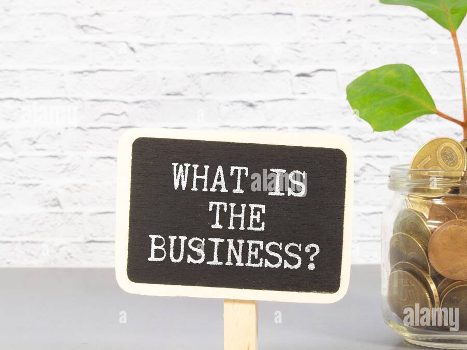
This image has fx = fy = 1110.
- Any idea how far the wooden stick stand at pixel (240,338) is from the chalkboard sign at pixel (234,215)?
- 0.05 m
